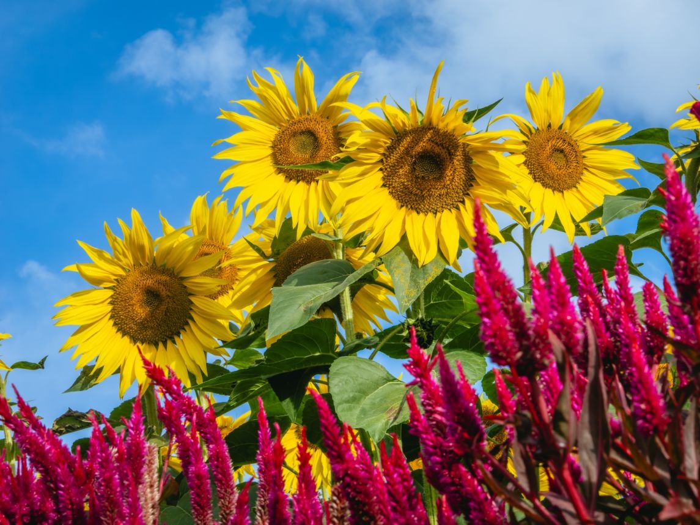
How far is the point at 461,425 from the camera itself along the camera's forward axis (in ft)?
3.58

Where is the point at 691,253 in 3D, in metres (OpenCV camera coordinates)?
(0.46, -0.01, 1.06)

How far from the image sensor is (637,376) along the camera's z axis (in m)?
1.06

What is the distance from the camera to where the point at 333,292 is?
3.06m

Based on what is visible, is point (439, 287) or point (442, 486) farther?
point (439, 287)

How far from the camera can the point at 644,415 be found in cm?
108

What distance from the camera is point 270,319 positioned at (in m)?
3.04

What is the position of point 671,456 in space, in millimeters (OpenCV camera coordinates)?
(441, 266, 1070)

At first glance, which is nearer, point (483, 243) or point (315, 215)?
point (483, 243)

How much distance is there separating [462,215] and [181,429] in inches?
84.2

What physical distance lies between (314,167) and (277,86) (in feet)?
4.94

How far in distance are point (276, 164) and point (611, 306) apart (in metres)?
3.38

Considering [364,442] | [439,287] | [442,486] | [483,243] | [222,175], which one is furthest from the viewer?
[222,175]

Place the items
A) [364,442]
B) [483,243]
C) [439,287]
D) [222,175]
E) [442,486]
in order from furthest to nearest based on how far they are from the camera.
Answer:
[222,175], [439,287], [364,442], [442,486], [483,243]

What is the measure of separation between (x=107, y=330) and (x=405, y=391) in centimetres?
255

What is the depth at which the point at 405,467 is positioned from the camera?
1303 mm

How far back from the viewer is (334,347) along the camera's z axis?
338 centimetres

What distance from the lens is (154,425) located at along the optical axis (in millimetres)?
3848

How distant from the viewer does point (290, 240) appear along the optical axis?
430 centimetres

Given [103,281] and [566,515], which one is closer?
[566,515]

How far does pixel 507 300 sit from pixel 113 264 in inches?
153

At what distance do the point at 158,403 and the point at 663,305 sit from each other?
5.18 feet

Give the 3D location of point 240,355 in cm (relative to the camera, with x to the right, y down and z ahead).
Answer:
(-59, 50, 418)
